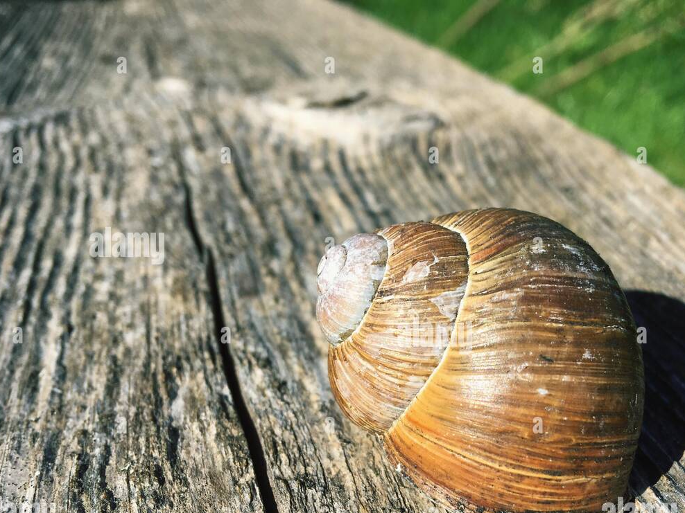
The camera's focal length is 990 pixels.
**Question:** Planning a pinch grasp: is the snail shell seen at column 489, row 365 narrower than the 2.2 centimetres finger gap? Write 1 for yes and 0 for no.
**Answer:** 0

**Question:** How much distance separates the camera from the snail shell seen at column 489, row 365? Roughly is fine. Don't use digits.
**Answer:** Ten centimetres

